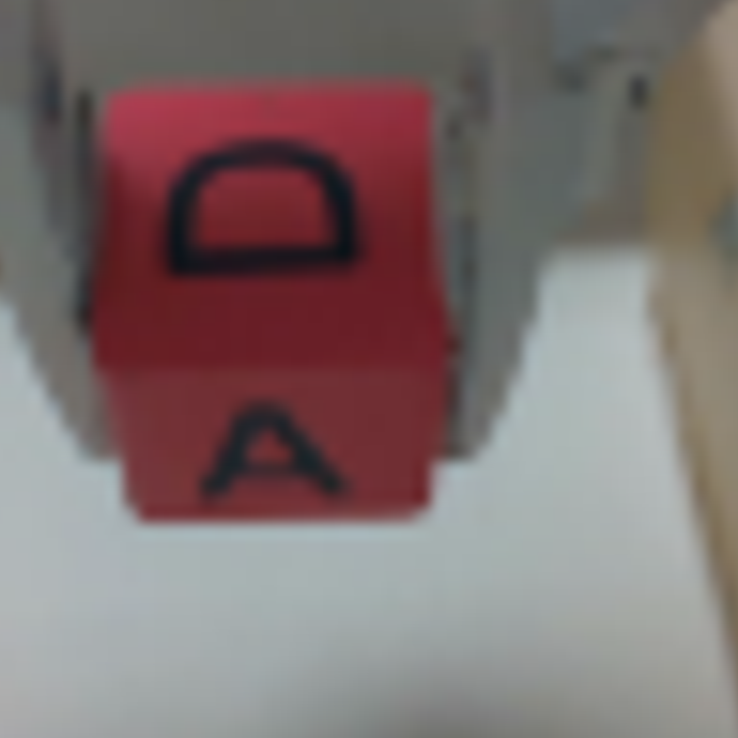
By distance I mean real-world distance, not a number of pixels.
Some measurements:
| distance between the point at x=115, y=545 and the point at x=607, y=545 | 85mm |
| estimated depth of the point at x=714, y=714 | 258mm |
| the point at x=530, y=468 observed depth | 293mm |
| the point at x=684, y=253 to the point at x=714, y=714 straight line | 84mm |
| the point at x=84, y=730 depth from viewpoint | 256mm |
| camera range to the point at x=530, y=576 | 276mm |
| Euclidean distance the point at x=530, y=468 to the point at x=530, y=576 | 25mm |
